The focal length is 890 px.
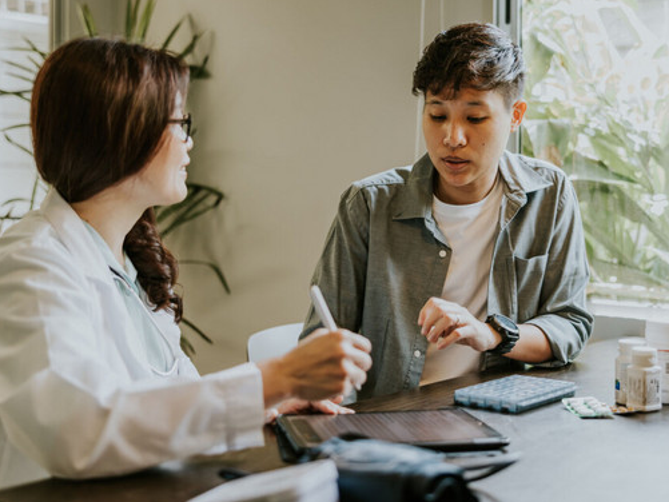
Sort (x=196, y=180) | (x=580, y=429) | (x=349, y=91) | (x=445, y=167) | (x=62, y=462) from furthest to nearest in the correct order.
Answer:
(x=196, y=180) → (x=349, y=91) → (x=445, y=167) → (x=580, y=429) → (x=62, y=462)

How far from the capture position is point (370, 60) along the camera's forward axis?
9.07 feet

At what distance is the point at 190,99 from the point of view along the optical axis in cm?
341

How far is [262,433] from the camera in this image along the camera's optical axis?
46.1 inches

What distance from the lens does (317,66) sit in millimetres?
2915

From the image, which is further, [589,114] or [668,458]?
[589,114]

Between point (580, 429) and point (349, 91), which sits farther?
point (349, 91)

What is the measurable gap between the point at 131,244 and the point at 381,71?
1.37 meters

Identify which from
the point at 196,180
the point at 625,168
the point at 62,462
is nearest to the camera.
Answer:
the point at 62,462

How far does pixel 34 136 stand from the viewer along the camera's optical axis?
1.33 m

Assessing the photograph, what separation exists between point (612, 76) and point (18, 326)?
183 centimetres

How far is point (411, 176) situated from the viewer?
202cm

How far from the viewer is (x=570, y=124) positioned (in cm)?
247

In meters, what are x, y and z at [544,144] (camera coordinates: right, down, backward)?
(0.60, -0.30, -2.52)

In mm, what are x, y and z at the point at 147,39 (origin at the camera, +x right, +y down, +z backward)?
(-728, -825, -3471)

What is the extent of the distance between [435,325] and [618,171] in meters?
1.06

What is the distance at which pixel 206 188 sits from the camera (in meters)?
3.28

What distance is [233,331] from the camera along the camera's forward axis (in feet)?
10.7

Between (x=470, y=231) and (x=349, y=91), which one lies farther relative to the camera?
(x=349, y=91)

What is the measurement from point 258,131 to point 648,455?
2.16m

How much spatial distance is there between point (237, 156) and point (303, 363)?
2.17m

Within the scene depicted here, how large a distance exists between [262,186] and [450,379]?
5.23 feet

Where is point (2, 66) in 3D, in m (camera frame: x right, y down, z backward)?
(-1.22, -0.68, -3.29)
